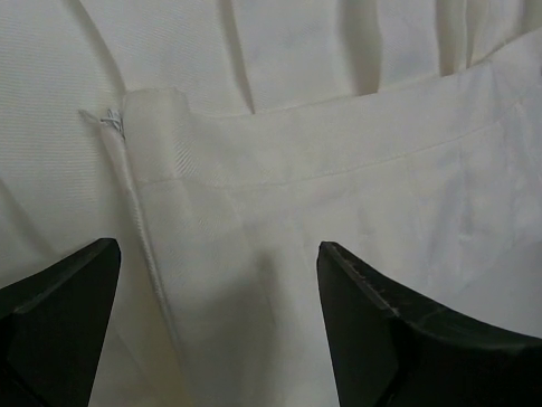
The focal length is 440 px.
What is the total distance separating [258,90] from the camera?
0.193 metres

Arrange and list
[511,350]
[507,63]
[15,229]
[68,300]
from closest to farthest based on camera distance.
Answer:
[511,350], [68,300], [15,229], [507,63]

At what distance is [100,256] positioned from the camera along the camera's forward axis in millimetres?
126

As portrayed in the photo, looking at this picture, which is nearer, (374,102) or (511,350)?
(511,350)

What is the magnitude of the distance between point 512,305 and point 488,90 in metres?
0.177

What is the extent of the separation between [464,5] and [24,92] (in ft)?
0.841

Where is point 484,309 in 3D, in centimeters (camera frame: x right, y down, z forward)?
(15.6, 7.7, 33.2)

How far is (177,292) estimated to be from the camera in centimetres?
16.7

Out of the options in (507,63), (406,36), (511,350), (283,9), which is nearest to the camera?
(511,350)

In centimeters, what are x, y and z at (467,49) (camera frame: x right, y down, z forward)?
(12.2, -9.6, 28.0)

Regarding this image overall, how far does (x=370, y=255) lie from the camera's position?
0.763ft

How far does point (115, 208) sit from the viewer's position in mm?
161

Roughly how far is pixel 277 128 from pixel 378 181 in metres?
0.065

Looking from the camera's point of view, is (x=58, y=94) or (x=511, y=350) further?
(x=58, y=94)

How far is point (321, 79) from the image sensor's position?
21.3 centimetres

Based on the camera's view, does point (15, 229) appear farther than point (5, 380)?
Yes

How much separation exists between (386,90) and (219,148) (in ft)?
0.348

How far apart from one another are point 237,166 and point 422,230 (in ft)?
0.404

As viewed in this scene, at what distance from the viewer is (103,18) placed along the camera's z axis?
150mm

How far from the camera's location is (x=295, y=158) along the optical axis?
0.663 ft

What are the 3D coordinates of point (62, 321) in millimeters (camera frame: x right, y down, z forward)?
(-48, 27, 98)

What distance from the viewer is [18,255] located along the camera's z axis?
0.470 ft

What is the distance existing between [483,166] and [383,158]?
3.30 inches
